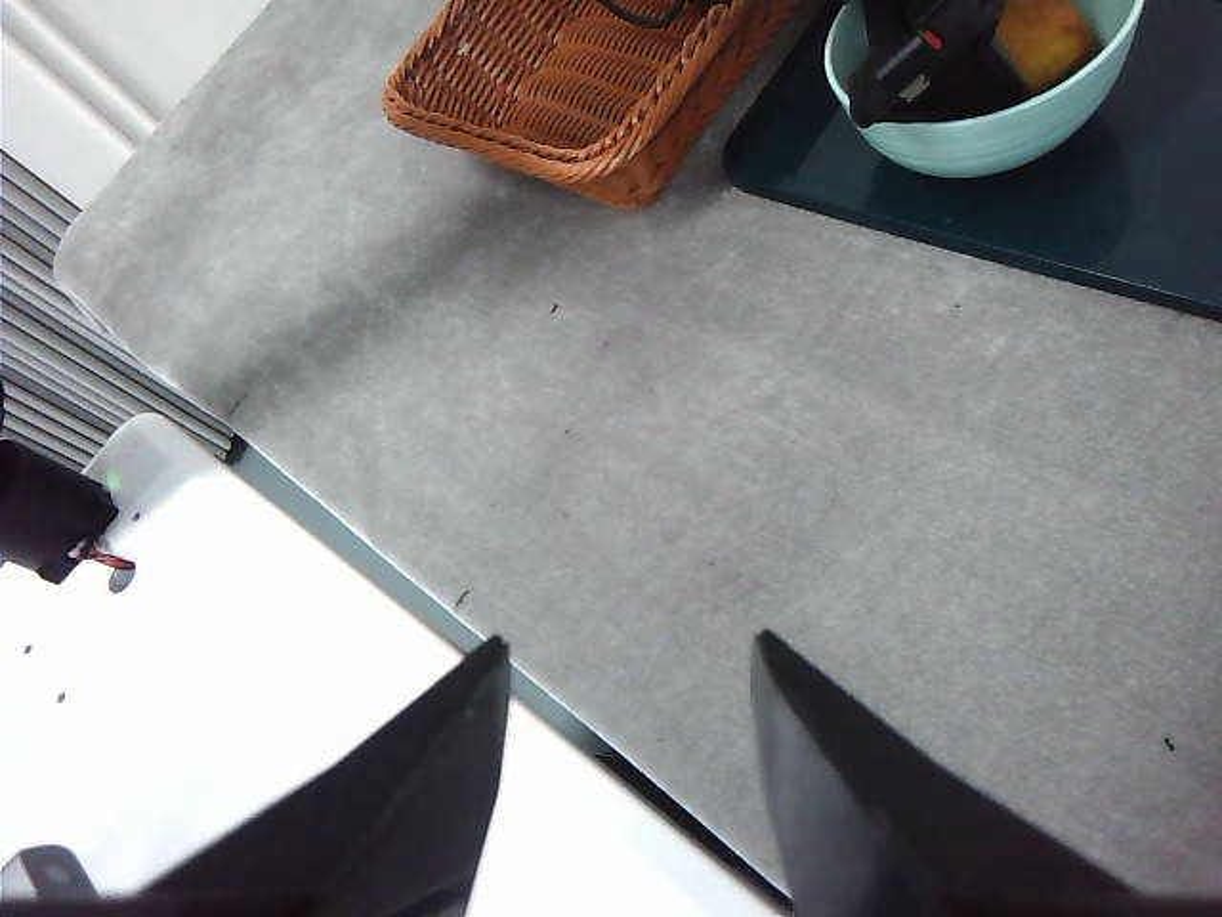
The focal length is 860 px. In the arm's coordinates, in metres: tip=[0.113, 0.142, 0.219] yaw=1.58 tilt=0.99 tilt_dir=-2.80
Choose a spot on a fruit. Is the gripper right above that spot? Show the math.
Fruit: at (1049, 39)
Going straight down, the gripper lands at: (896, 841)
Gap right in the image ≈ 0.110 m
Gap up in the image ≈ 0.276 m
Image right, in the arm's axes = (cos(yaw), sin(yaw)) = (cos(1.58), sin(1.58)) = (-0.009, 1.000)
Image up, in the arm's axes = (-sin(yaw), cos(yaw)) = (-1.000, -0.009)
Move = gap right * image right + gap up * image up = 0.110 * (-0.009, 1.000) + 0.276 * (-1.000, -0.009) = (-0.277, 0.108) m
New position = tip + move = (0.113, 0.142) + (-0.277, 0.108) = (-0.164, 0.250) m
Length of the move = sqrt((-0.277)^2 + 0.108^2) = 0.297 m
Lined up (within 0.02 m)? 0.297 >= 0.02, so no
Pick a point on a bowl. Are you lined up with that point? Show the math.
Bowl: at (974, 134)
Going straight down, the gripper lands at: (896, 841)
Gap right in the image ≈ 0.074 m
Gap up in the image ≈ 0.227 m
Image right, in the arm's axes = (cos(yaw), sin(yaw)) = (cos(1.58), sin(1.58)) = (-0.009, 1.000)
Image up, in the arm's axes = (-sin(yaw), cos(yaw)) = (-1.000, -0.009)
Move = gap right * image right + gap up * image up = 0.074 * (-0.009, 1.000) + 0.227 * (-1.000, -0.009) = (-0.228, 0.072) m
New position = tip + move = (0.113, 0.142) + (-0.228, 0.072) = (-0.115, 0.214) m
Length of the move = sqrt((-0.228)^2 + 0.072^2) = 0.239 m
Lined up (within 0.02 m)? 0.239 >= 0.02, so no
